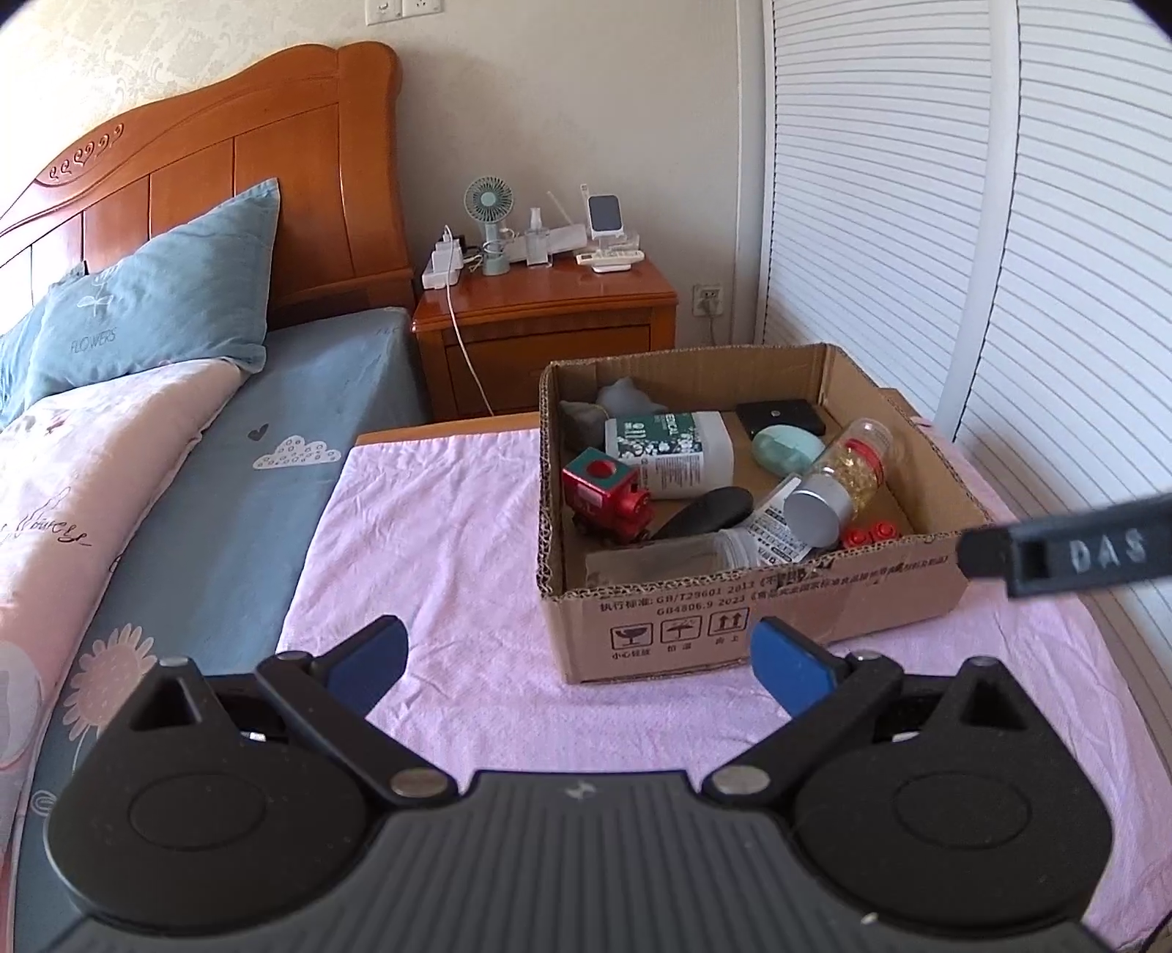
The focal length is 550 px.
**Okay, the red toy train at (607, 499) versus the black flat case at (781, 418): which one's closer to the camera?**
red toy train

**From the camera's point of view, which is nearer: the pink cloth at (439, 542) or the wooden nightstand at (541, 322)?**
pink cloth

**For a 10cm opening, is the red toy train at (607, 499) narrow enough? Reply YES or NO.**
YES

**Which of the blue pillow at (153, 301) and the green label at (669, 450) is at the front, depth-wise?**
green label

